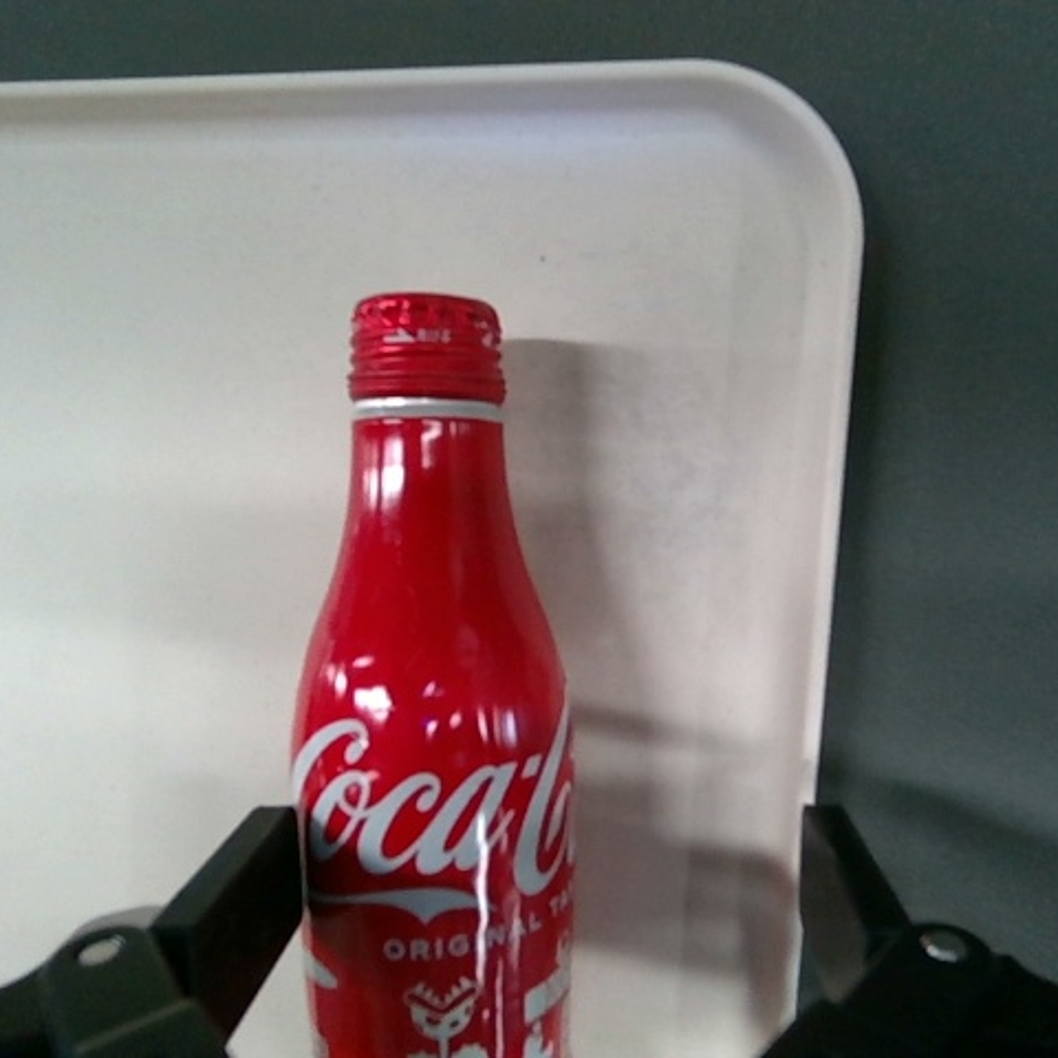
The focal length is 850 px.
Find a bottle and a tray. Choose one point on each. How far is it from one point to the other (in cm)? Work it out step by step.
Bottle: at (433, 730), depth ≈ 13.4 cm
Tray: at (98, 331), depth ≈ 21.3 cm
Offset in the image plane ≈ 12.9 cm
Depth offset = 21.3 − 13.4 = 7.9 cm
Straight-line distance = √(offset in the image plane² + depth offset²) = √(12.9² + 7.9²) = 15.1 cm
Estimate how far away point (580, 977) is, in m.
0.193
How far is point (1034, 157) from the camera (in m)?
0.171
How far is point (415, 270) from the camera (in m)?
0.196
